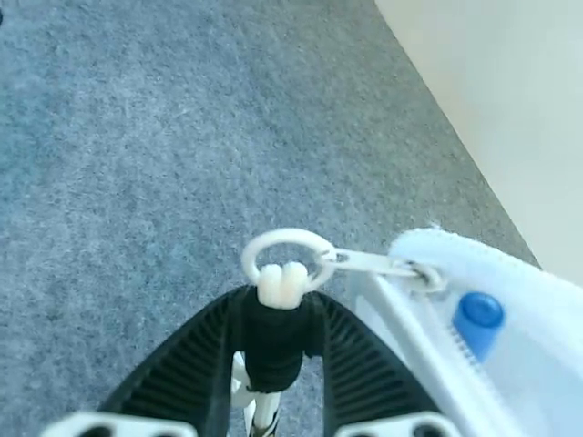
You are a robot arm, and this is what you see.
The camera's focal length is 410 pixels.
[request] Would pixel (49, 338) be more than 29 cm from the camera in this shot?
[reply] nope
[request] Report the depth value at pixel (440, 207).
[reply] 43.0 cm
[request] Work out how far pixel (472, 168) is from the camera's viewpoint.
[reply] 52.4 cm
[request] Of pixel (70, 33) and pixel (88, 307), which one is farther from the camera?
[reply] pixel (70, 33)
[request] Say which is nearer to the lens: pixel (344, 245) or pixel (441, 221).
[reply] pixel (344, 245)
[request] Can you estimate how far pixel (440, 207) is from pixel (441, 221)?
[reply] 2.0 cm
